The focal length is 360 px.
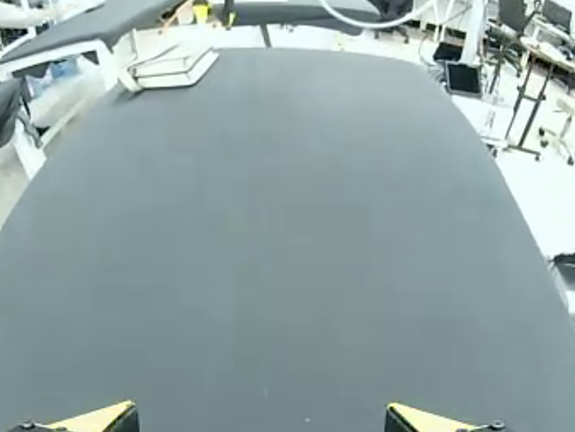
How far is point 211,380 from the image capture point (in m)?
0.25

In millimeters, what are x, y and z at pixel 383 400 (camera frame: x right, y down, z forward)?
(77, 138, 244)

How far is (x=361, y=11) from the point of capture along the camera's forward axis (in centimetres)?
138.4

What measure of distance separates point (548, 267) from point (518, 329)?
12.2 centimetres

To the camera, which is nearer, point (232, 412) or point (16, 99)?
point (232, 412)

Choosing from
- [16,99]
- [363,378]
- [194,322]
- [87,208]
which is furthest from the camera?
[16,99]

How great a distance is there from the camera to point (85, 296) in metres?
0.30

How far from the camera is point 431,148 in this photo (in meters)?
0.51

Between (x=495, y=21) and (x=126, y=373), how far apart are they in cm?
282.5

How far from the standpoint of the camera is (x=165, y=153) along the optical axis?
0.47 meters

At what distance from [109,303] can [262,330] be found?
0.15 m

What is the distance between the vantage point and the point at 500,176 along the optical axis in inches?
19.04

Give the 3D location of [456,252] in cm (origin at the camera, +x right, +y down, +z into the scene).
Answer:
(18.4, 3.3, 36.0)

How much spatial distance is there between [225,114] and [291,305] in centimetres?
36.3

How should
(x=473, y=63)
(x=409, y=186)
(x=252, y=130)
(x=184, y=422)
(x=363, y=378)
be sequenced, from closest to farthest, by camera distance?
1. (x=184, y=422)
2. (x=363, y=378)
3. (x=409, y=186)
4. (x=252, y=130)
5. (x=473, y=63)

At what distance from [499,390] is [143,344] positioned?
0.31 m

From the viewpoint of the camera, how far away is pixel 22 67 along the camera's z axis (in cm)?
124.6

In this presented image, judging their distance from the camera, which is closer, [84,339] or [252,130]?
[84,339]

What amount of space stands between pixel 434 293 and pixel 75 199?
0.43 meters

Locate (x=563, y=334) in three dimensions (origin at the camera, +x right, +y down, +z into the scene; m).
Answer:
(0.301, 0.106, 0.287)

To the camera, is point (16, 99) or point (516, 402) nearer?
point (516, 402)

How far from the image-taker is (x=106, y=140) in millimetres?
514

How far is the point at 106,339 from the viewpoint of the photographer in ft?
0.89
